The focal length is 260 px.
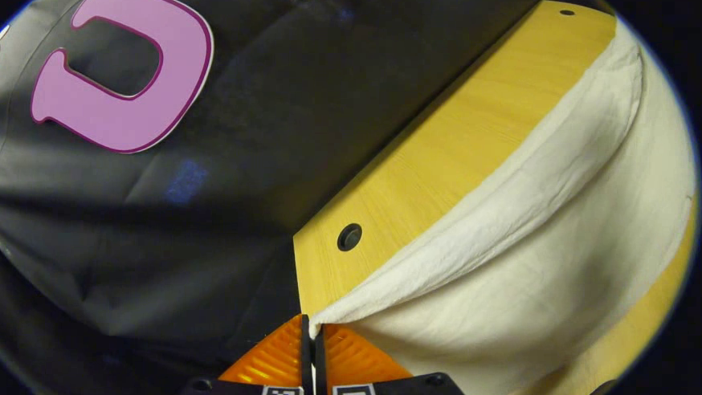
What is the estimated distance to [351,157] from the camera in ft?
1.51

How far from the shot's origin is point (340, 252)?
1.370 ft

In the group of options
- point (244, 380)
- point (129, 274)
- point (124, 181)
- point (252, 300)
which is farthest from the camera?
point (252, 300)

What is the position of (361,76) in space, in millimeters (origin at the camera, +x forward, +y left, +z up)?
(365, -23, 215)

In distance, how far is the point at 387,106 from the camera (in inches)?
16.42

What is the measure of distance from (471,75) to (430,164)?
0.26 m

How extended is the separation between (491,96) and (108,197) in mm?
685

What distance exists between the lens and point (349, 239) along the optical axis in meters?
0.42

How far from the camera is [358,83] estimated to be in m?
0.37

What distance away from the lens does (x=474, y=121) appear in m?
0.37

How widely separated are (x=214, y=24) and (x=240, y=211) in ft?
1.18

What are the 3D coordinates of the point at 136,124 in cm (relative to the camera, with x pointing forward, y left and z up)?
(26.5, 30.8, 12.8)

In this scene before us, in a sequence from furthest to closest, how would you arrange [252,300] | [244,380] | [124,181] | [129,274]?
1. [252,300]
2. [129,274]
3. [124,181]
4. [244,380]

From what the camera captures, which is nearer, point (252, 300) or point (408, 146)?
point (408, 146)

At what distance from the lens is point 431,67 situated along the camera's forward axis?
396 millimetres

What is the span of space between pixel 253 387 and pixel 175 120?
0.38 m

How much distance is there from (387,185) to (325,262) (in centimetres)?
18.3

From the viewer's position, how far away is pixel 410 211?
36.9 centimetres

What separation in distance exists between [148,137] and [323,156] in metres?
0.29

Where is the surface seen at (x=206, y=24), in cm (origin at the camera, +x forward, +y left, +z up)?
(22.5, 17.7, 26.7)

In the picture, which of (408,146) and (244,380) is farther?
(408,146)

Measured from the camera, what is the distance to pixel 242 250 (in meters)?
0.47
